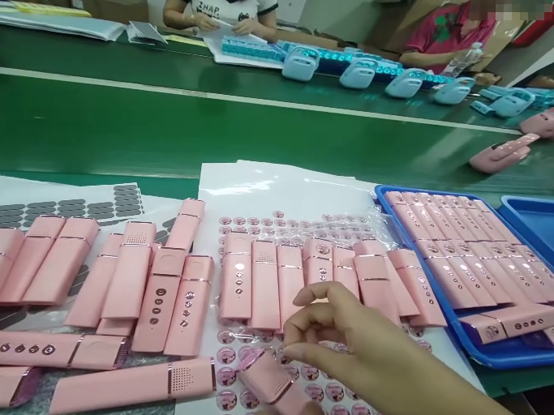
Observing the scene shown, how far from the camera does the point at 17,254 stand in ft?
0.69

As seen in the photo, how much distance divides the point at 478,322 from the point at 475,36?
184.7 centimetres

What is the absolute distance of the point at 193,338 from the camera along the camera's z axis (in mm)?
218

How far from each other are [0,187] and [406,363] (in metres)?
0.48

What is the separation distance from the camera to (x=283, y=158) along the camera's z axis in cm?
183.8

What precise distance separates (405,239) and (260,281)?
244mm

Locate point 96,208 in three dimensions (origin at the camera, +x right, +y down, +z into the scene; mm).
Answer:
(-240, 2, 303)

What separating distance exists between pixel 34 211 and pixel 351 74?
1070 millimetres

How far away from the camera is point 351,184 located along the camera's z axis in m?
0.48

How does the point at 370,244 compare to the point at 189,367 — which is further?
the point at 370,244

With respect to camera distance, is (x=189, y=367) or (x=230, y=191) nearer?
(x=189, y=367)

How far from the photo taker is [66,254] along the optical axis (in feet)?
0.77

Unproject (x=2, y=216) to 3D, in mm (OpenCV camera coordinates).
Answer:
(-333, 14, 258)

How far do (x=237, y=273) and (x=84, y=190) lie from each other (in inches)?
10.41

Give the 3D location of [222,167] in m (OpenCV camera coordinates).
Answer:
(-0.096, -0.092, 0.427)

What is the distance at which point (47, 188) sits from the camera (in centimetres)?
30.0

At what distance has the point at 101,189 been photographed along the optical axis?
326 mm

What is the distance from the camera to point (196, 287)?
0.25 metres

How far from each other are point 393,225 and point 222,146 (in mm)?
1196

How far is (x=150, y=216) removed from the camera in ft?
1.07
